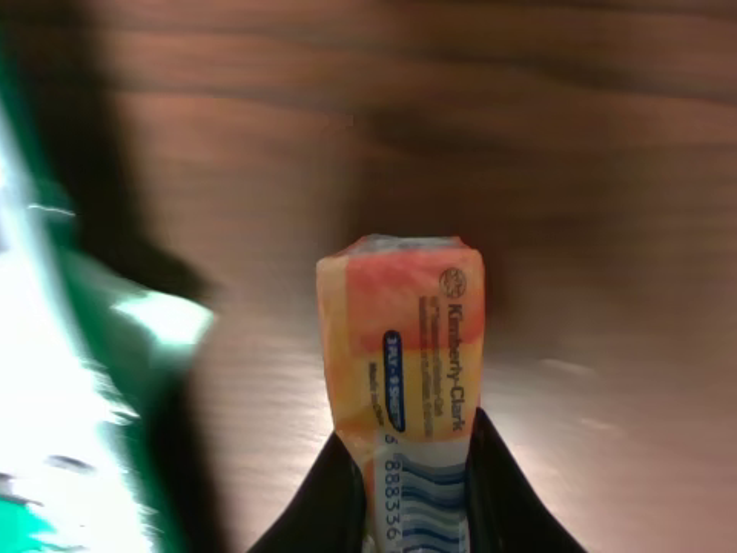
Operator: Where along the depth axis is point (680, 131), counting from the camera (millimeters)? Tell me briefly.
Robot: The estimated depth of point (680, 131) from the camera is 109 millimeters.
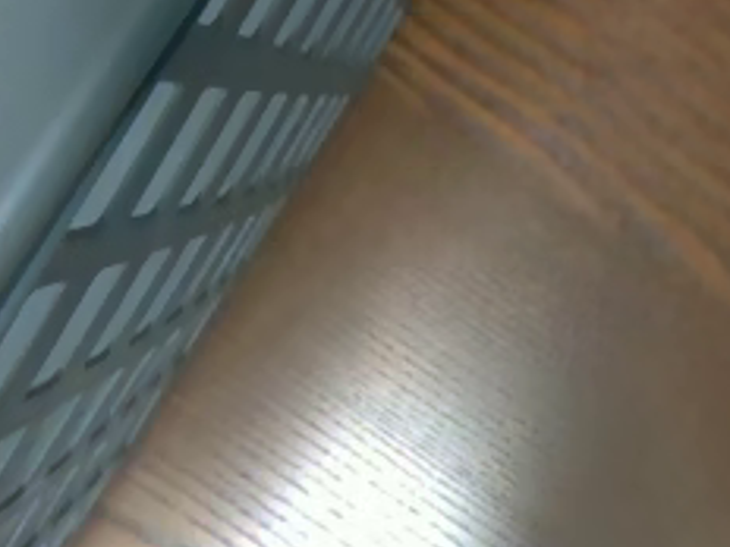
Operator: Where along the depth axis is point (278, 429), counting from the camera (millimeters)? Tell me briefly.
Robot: The estimated depth of point (278, 429) from the camera is 397 millimeters.
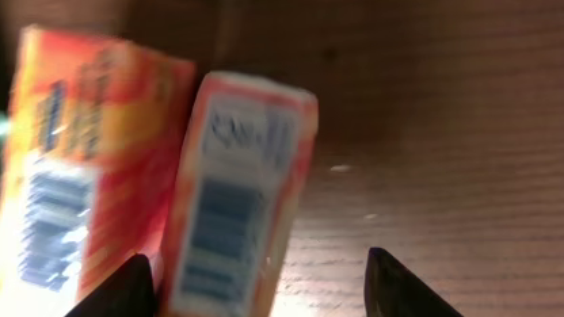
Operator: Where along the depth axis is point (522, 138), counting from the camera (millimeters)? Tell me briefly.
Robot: The estimated depth of point (522, 138) from the camera is 136 millimeters.
